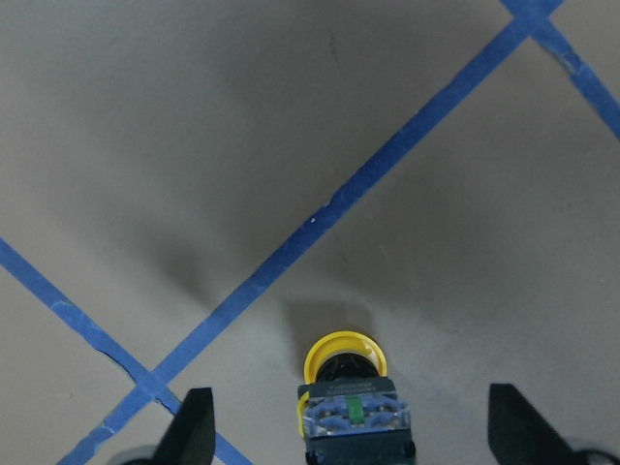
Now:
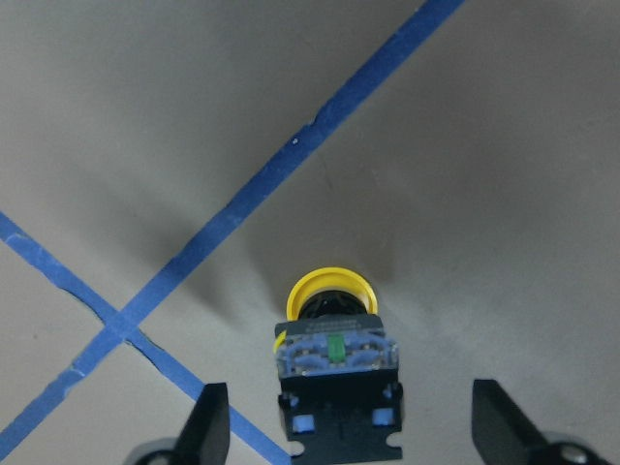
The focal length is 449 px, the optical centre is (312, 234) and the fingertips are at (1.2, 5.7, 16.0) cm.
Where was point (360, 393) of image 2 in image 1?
[378, 451]
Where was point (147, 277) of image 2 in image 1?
[177, 340]
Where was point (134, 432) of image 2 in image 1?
out of view
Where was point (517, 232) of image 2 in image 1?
[510, 299]
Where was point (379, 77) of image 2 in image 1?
[385, 167]
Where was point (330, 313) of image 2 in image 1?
[346, 375]
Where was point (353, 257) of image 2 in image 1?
[364, 321]
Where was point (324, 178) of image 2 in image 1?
[338, 252]
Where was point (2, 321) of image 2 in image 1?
[42, 381]
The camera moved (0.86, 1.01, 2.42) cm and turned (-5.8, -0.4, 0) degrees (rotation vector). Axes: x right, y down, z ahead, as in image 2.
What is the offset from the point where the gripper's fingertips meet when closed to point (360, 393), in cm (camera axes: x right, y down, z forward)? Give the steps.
In image 1: (378, 451)
Lens distortion: small
With the camera's turn undone = (378, 451) rotated by (5.8, 0.4, 0) degrees = (378, 398)
Parallax in x = 378 − 360 = 18 px
Pixels from centre = 378 − 312 = 66 px
Depth = (focal length × move right − pixels from centre × move ahead) / parallax = (449 × 0.86 − 66 × 2.42) / 18 = (386.14 − 159.72) / 18 = 226.42 / 18 = 12.6 cm
Right of the camera = (x − centre x) × depth / focal length = (360 − 312) × 12.6 / 449 = 1.3 cm
Down from the camera = (y − centre y) × depth / focal length = (393 − 234) × 12.6 / 449 = 4.5 cm
Offset = (right, down, depth) − fingertips = (1.3, 4.5, 12.6) − (1.2, 5.7, 16.0) = (0.1, -1.2, -3.4) cm
If I closed now, would that point be between the fingertips? maybe
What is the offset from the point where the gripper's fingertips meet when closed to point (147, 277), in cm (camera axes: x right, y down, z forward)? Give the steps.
In image 1: (177, 340)
Lens distortion: small
With the camera's turn undone = (177, 340) rotated by (5.8, 0.4, 0) degrees = (183, 293)
Parallax in x = 183 − 147 = 36 px
Pixels from centre = 183 − 312 = -129 px
Depth = (focal length × move right − pixels from centre × move ahead) / parallax = (449 × 0.86 − (-129) × 2.42) / 36 = (386.14 − (-312.18)) / 36 = 698.32 / 36 = 19.4 cm
Right of the camera = (x − centre x) × depth / focal length = (147 − 312) × 19.4 / 449 = -7.1 cm
Down from the camera = (y − centre y) × depth / focal length = (277 − 234) × 19.4 / 449 = 1.9 cm
Offset = (right, down, depth) − fingertips = (-7.1, 1.9, 19.4) − (1.2, 5.7, 16.0) = (-8.3, -3.8, 3.4) cm
If I closed now, would that point be between the fingertips? no
